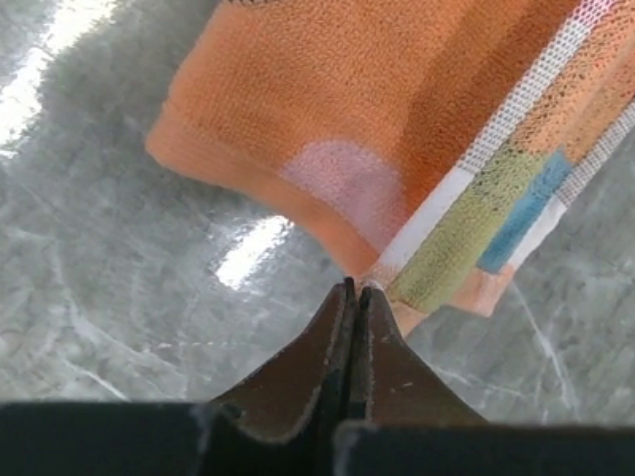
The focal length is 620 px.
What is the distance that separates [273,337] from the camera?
0.20m

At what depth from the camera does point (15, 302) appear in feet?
0.61

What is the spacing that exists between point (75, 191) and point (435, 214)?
97 mm

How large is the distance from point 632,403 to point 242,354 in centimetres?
16.3

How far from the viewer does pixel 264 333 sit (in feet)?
0.66

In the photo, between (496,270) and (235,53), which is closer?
(235,53)

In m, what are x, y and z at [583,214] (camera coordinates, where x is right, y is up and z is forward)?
(0.091, 0.008, 0.204)

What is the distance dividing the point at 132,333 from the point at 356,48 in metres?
0.11

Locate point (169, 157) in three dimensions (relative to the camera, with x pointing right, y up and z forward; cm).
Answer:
(-3.7, 2.0, 16.3)

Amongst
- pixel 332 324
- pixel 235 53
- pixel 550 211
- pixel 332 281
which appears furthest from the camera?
pixel 332 281

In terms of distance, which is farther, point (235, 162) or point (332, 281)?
point (332, 281)

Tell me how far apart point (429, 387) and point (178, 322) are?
0.407 feet

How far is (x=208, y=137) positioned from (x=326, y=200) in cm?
3.6

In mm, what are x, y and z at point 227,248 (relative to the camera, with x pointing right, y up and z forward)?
(-26, -3, 189)

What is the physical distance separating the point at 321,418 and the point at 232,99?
0.10 m

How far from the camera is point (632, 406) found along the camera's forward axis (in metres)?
0.25

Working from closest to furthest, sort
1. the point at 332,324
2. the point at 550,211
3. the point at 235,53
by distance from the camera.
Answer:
the point at 332,324, the point at 235,53, the point at 550,211

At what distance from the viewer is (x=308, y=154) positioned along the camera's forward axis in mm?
165

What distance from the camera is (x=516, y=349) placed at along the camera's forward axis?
223mm

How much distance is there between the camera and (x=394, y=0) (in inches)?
5.99

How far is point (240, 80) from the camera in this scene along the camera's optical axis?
0.15 meters

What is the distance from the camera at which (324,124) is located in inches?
6.39

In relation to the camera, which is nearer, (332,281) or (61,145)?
(61,145)
